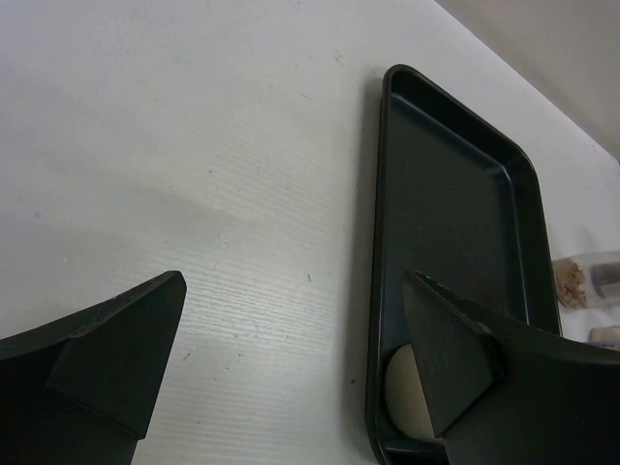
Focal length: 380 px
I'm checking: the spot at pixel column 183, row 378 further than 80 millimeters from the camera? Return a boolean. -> true
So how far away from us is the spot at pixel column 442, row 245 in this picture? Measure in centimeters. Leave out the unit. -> 34.1
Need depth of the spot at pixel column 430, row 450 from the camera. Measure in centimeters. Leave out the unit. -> 26.4
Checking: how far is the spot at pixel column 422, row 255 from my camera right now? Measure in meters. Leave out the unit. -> 0.322
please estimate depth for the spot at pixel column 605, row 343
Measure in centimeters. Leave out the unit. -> 43.7
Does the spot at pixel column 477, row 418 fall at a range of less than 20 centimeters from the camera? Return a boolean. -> true
